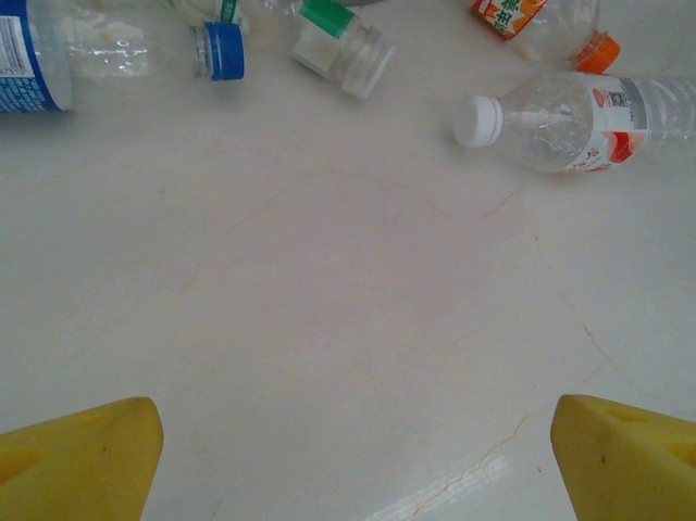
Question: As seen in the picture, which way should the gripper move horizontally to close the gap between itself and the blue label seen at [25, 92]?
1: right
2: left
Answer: 2: left

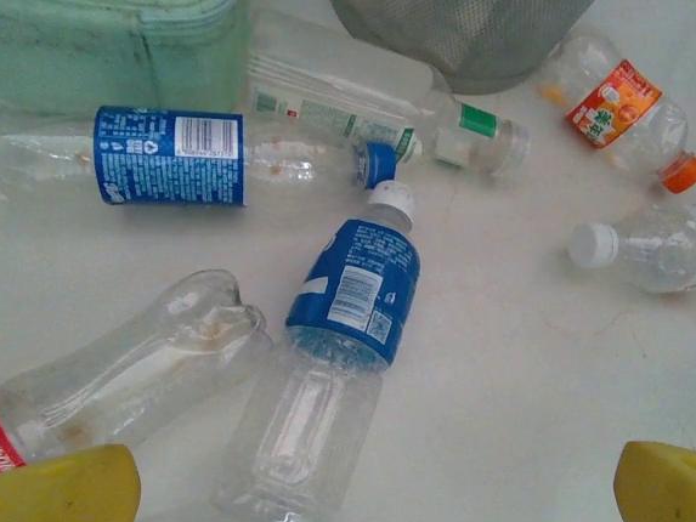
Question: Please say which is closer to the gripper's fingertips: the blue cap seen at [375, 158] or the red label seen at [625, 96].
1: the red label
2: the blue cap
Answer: 2: the blue cap

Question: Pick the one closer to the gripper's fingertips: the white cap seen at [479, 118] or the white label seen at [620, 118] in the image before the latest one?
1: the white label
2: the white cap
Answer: 2: the white cap

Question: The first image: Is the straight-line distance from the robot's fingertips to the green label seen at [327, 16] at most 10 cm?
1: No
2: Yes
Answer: 1: No

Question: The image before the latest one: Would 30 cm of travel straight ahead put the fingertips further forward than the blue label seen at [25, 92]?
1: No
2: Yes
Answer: 2: Yes

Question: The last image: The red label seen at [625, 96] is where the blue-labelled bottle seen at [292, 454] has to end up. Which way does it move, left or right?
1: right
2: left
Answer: 1: right

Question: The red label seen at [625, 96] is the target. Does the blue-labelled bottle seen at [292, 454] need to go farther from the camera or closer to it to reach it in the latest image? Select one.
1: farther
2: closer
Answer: 1: farther

